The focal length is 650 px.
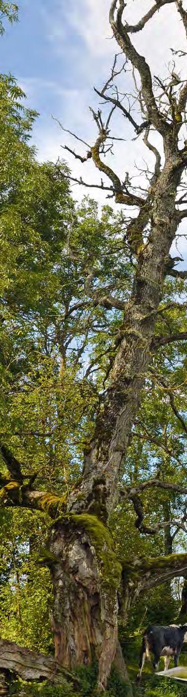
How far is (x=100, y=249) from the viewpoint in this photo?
25.4 m

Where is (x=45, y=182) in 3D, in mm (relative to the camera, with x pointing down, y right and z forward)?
(-6433, -1842, 25073)

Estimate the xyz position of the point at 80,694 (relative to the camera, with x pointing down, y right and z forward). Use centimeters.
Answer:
(574, -21, 1103)

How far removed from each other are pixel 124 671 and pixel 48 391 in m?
5.78

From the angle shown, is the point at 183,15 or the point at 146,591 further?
the point at 183,15

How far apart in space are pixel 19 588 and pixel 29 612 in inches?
42.2

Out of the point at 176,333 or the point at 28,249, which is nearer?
the point at 176,333

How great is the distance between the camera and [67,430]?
49.1ft

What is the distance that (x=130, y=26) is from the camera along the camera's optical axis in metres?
16.7

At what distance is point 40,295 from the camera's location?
71.2ft

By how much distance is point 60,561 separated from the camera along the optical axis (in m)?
12.5

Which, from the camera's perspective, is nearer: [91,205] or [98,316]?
[98,316]

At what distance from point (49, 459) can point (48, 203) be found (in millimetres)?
13278

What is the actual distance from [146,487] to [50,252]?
1184cm

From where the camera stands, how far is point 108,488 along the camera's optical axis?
13.4m

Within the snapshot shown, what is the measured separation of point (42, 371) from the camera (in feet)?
53.1

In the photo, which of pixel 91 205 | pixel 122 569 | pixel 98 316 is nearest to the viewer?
pixel 122 569

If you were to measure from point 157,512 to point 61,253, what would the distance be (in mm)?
10332

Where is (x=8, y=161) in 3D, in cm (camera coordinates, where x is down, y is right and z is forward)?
(-523, -239, 1814)

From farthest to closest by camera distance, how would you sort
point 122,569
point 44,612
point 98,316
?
point 98,316 > point 44,612 > point 122,569

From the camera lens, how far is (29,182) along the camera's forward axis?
23.0 meters

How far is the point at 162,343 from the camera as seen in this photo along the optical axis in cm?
1575

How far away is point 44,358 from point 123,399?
340 cm
